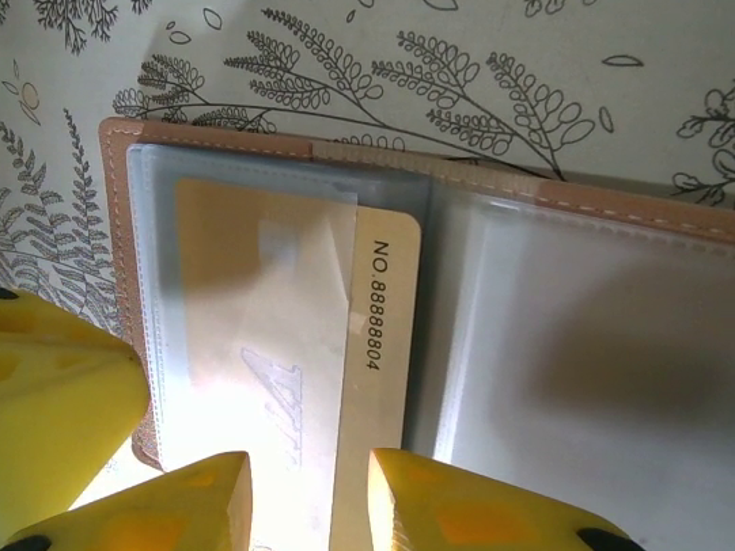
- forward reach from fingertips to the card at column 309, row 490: 17 mm
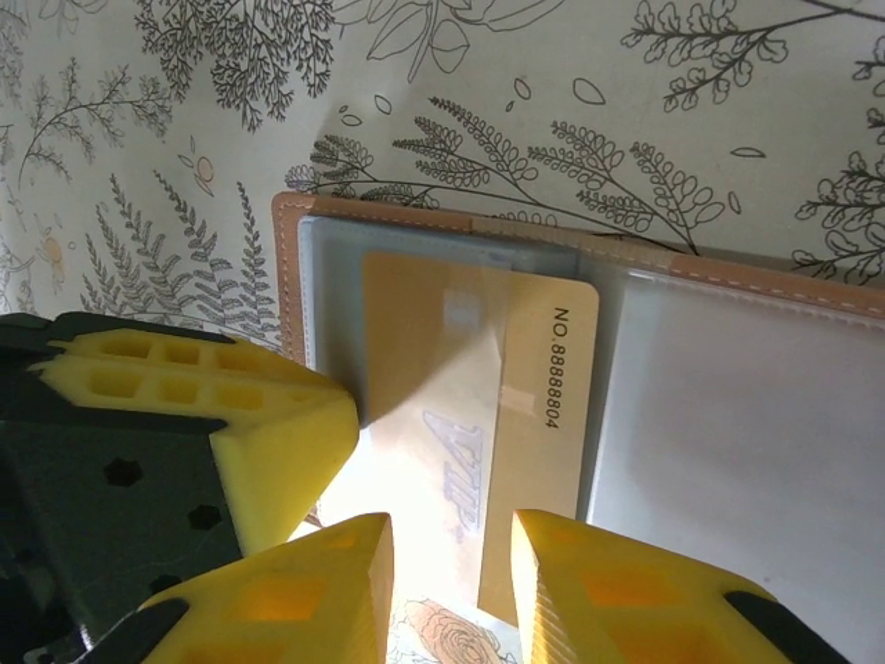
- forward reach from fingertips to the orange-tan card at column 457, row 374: 34 mm
